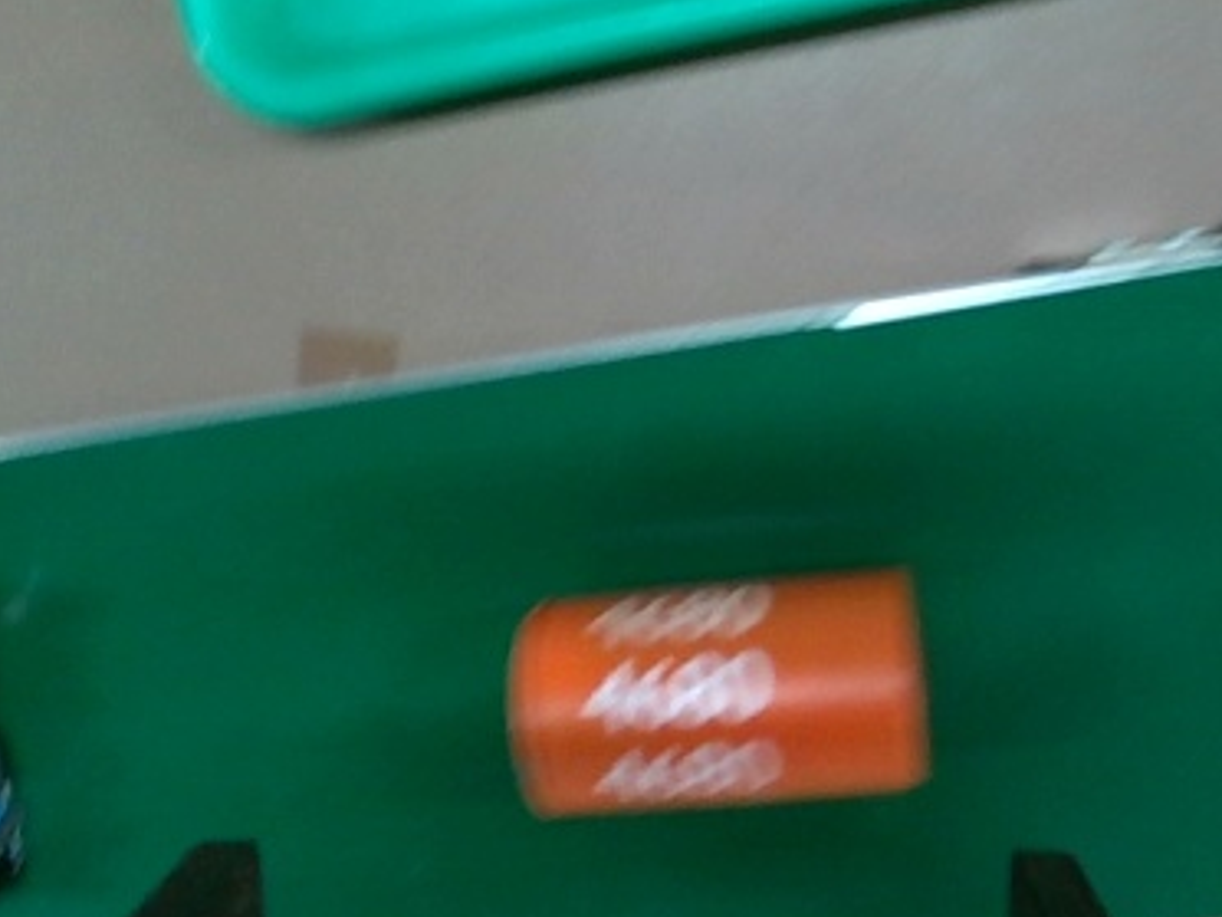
Operator: wondering how long the orange cylinder is
(in inches)
Robot: I'd say 3.3 inches.
Operator: check: width of the orange cylinder < 0.87 inches? Return a boolean.
Robot: False
